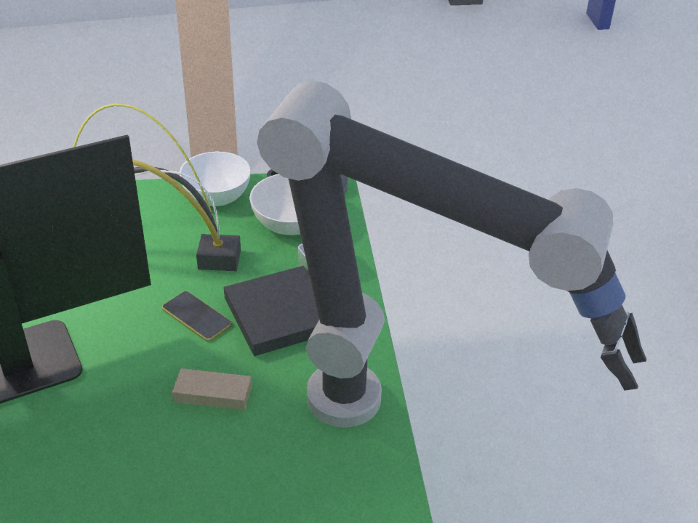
Of the two, the bowl located at column 218, row 176 and the box located at column 274, row 309, the one nearest the camera is the box.
The phone located at column 197, row 316 sits 1.92 m from the camera.
The camera sees the surface at column 217, row 147 at a depth of 3.39 m.
The surface at column 575, row 308 has a depth from the camera of 3.04 m.
Weighing the surface at column 646, row 215 against the surface at column 206, row 237 for camera distance, the nearer is the surface at column 206, row 237.
The range from the camera to the surface at column 688, row 85 is 4.14 m.
The camera is separated from the surface at column 531, row 248 by 1.37 m.
